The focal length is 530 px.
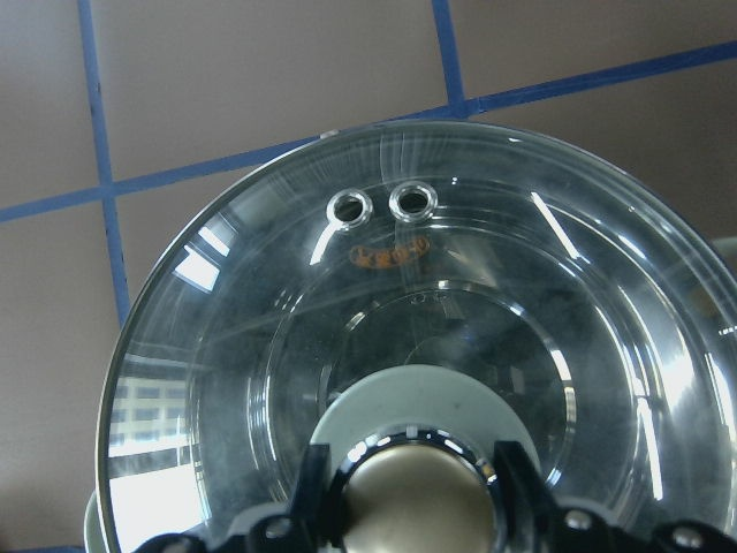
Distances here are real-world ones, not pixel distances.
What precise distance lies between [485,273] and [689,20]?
224mm

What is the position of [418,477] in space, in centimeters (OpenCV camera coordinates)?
(1.1, 5.1, 13.3)

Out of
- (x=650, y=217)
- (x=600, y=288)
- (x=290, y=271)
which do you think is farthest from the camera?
(x=290, y=271)

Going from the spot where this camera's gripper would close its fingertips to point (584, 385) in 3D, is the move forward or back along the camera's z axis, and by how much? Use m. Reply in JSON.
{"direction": "forward", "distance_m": 0.051}

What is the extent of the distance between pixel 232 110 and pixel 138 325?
0.651 feet

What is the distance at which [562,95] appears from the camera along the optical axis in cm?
32.1

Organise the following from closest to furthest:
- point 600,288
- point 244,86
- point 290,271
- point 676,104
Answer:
point 600,288 → point 290,271 → point 676,104 → point 244,86

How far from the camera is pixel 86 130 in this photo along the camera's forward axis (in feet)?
1.22

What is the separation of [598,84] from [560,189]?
0.538 feet

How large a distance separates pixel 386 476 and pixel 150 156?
0.31 meters

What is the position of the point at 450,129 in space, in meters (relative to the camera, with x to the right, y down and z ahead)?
(0.027, -0.052, 0.194)

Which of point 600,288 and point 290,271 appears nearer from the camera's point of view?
point 600,288

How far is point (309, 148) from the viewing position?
0.662 feet

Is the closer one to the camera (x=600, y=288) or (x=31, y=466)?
(x=600, y=288)

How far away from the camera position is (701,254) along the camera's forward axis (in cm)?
17.4

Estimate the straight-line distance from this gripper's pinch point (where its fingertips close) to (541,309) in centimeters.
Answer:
9.2

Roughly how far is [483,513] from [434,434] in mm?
22

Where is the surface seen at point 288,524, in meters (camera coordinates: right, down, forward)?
(-0.018, 0.052, 0.110)

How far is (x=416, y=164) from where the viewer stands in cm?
20.3

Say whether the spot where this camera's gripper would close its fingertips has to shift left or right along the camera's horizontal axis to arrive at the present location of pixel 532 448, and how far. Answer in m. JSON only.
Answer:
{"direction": "right", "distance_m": 0.034}

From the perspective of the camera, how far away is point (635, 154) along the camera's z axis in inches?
12.31

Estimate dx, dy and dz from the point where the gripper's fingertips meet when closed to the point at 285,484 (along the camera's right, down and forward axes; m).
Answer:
(-0.050, 0.031, 0.069)

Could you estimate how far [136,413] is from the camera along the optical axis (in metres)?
0.20

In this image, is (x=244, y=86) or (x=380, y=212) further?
(x=244, y=86)

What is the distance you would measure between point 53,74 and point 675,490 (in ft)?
1.46

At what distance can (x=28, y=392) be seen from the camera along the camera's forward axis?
367 millimetres

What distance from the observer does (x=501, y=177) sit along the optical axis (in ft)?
0.65
